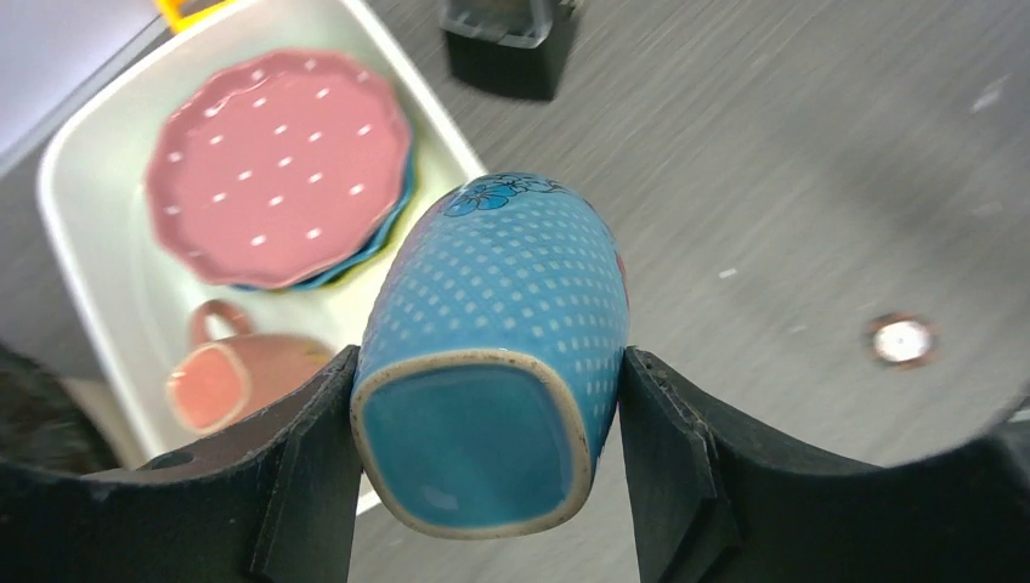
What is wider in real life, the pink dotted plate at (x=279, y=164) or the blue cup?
The pink dotted plate.

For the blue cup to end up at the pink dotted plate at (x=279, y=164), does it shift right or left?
Left.

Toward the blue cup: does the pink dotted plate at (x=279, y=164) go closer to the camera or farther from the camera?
Closer.

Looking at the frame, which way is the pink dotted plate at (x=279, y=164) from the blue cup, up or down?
Up.

